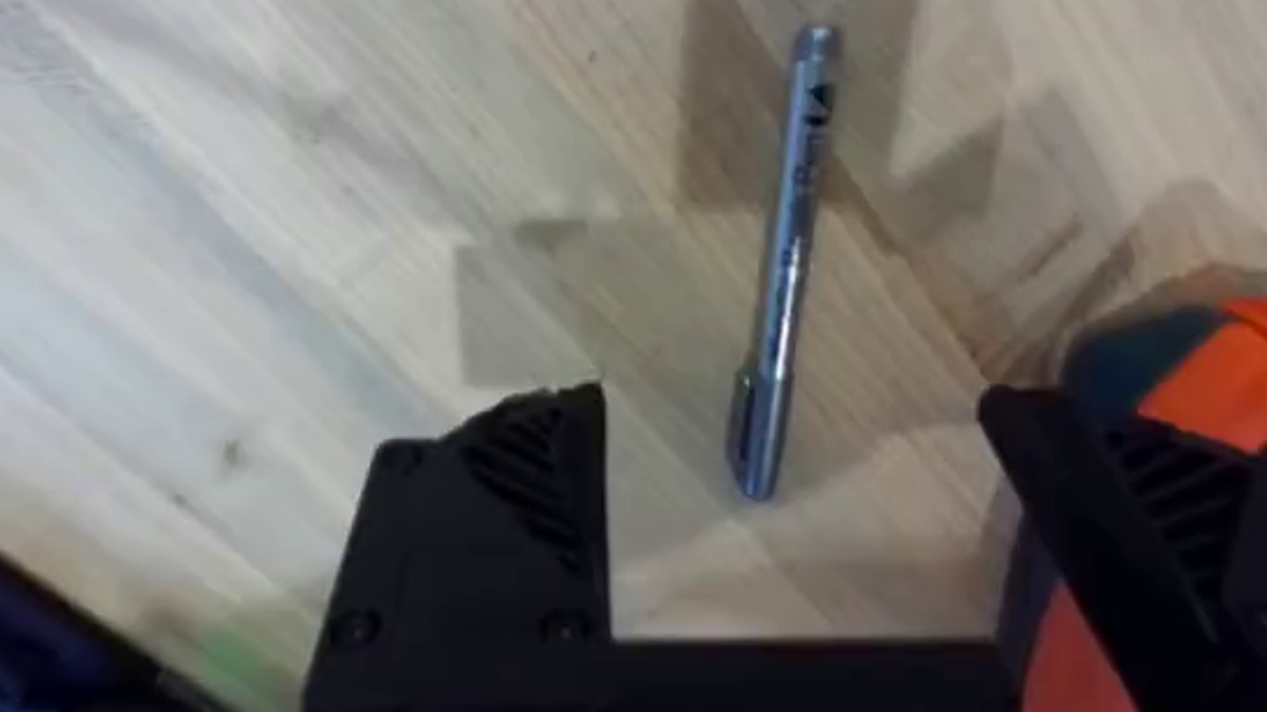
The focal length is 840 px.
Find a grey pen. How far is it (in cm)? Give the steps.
Location: (766, 375)
Opposite edges: (747, 496), (814, 27)
Size in pixels = √((814 − 747)² + (496 − 27)²) = 474 px
Actual size ≈ 14.0 cm
Depth = focal length × actual size ÷ size in pixels = 840 × 14.0 ÷ 474 = 24.8 cm
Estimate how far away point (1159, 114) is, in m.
0.229
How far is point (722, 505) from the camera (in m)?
0.282
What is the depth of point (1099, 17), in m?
0.218
